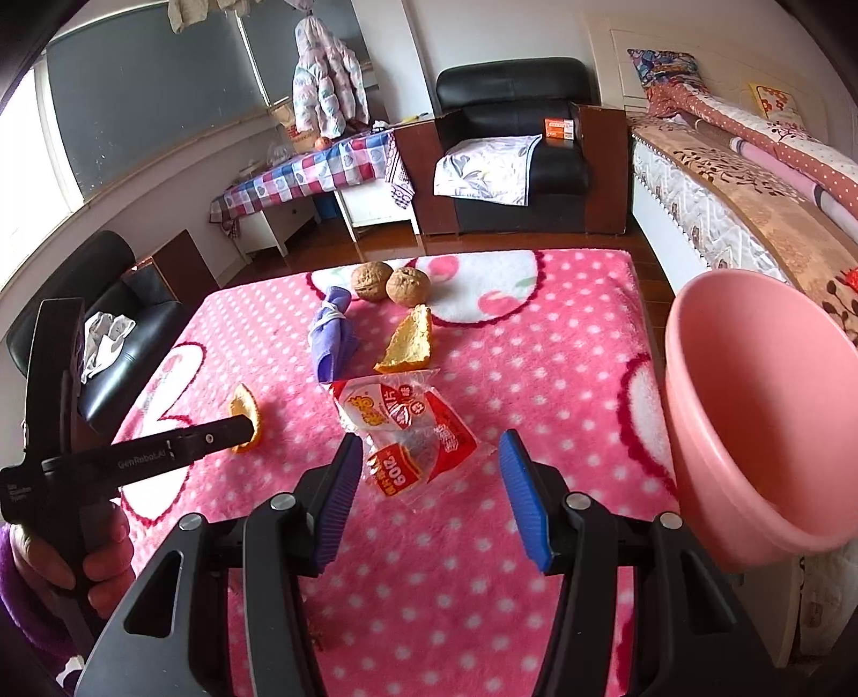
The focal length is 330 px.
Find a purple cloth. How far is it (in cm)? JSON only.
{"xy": [332, 332], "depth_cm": 23.0}
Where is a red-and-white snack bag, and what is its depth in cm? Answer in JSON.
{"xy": [415, 436], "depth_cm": 16.5}
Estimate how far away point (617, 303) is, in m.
0.21
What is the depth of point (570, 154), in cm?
100.1
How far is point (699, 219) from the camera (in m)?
0.51
